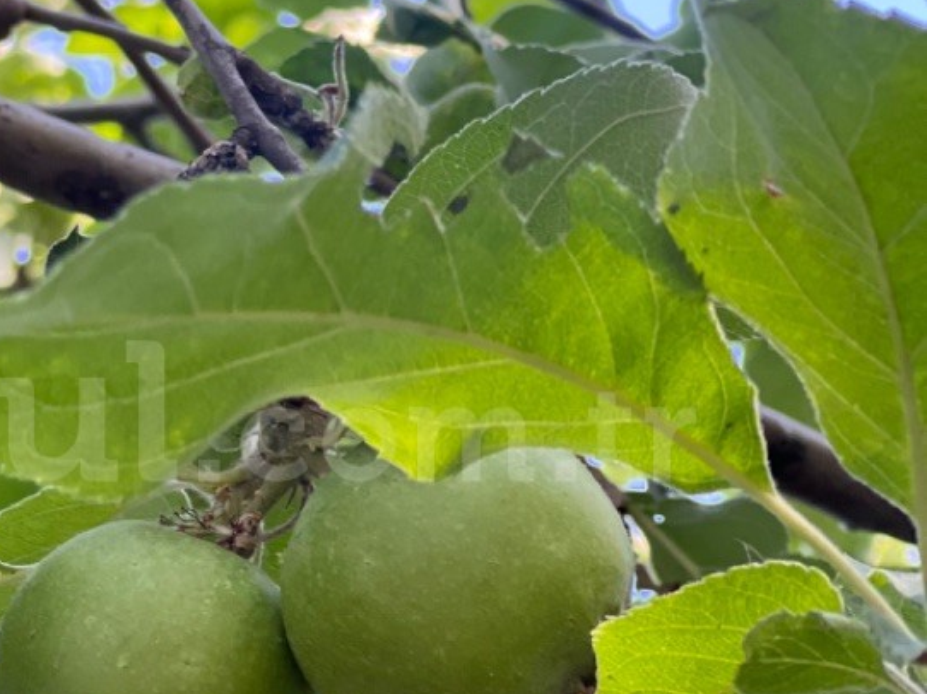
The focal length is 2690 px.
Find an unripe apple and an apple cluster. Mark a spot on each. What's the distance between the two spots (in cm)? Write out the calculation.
Unripe apple: at (457, 600), depth ~ 30.7 cm
Apple cluster: at (342, 633), depth ~ 31.1 cm
Offset in the image plane ~ 1.3 cm
Depth offset = 31.1 - 30.7 = 0.4 cm
Distance = sqrt(offset in the image plane**2 + depth offset**2) = sqrt(1.3**2 + 0.4**2) = 1.4 cm
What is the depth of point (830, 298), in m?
0.299
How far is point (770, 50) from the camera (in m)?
0.285
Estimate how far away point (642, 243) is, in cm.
30.0
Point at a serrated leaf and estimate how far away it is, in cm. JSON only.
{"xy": [330, 334], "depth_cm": 28.9}
